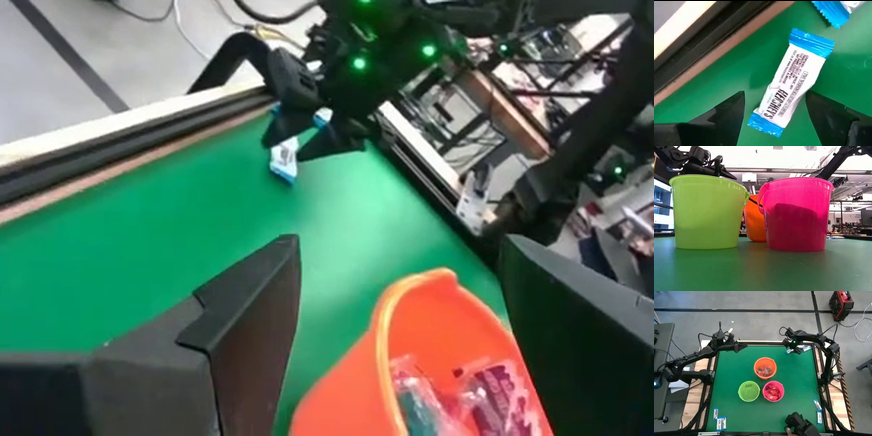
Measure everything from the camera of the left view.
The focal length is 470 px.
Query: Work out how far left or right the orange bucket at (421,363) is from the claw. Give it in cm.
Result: 3.2 to the right
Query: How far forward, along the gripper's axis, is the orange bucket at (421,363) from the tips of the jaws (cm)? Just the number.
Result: 18.9
